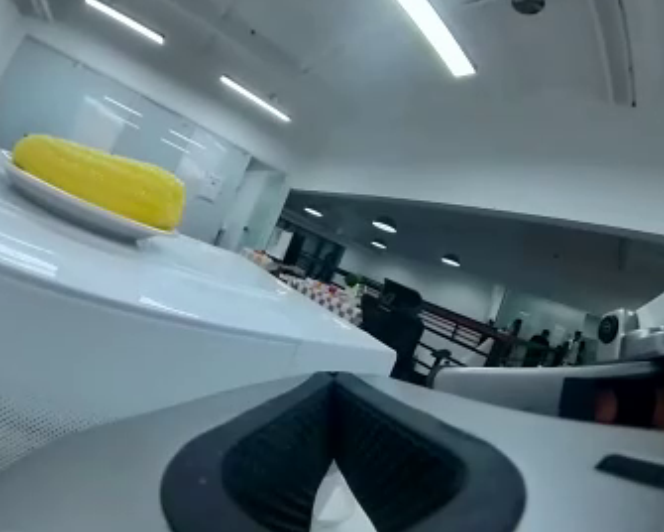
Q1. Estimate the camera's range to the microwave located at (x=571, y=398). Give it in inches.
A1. 4 inches

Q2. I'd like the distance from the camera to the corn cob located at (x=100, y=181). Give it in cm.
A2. 18 centimetres

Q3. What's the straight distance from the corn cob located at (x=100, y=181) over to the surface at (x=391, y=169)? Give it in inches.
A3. 162 inches

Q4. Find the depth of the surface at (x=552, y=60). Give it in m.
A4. 2.14 metres

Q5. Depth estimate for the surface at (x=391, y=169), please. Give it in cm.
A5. 395 centimetres

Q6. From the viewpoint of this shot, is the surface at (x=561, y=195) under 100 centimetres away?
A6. No

